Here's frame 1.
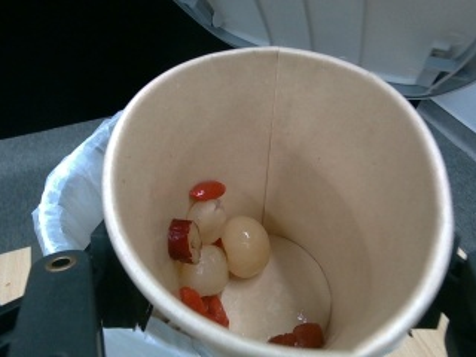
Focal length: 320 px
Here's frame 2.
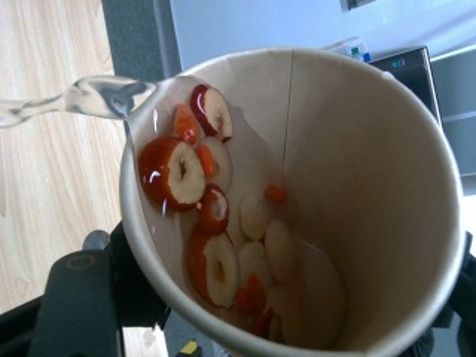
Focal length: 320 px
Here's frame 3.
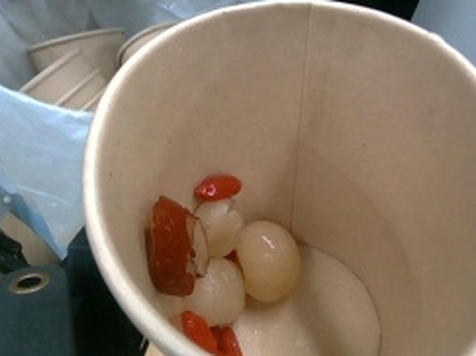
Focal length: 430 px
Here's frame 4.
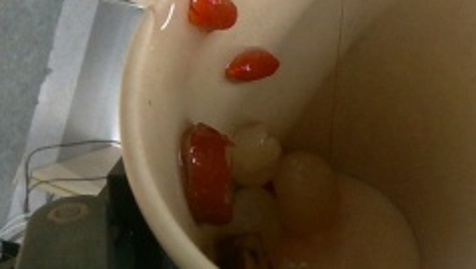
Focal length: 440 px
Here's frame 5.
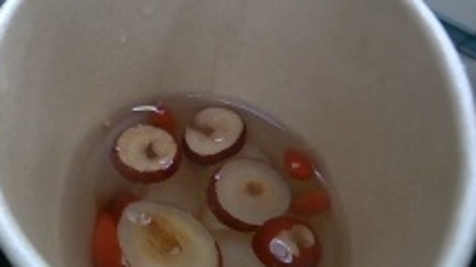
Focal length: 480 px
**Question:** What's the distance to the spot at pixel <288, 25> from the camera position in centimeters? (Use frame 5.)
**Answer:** Maybe 12.0 cm.

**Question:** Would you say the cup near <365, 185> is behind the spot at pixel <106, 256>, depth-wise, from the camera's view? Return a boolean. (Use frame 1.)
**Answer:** True

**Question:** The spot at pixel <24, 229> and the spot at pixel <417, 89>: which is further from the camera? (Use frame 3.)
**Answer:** The spot at pixel <24, 229> is farther.

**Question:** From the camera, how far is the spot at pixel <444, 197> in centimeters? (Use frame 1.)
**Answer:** The camera is 7.2 cm from the spot at pixel <444, 197>.

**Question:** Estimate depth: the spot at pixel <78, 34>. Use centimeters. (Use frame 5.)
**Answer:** Maybe 9.5 cm.

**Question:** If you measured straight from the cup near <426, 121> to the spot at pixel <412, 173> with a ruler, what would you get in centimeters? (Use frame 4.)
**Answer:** It's about 2.3 cm.

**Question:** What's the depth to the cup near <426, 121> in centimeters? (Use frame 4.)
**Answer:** Around 12.0 cm.

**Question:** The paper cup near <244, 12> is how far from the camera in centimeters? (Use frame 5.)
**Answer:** Roughly 12.3 cm.

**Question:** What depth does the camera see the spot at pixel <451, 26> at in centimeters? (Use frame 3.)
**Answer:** Estimated at 153.6 cm.

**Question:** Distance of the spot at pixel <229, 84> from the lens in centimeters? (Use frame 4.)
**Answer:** Its depth is about 12.1 cm.

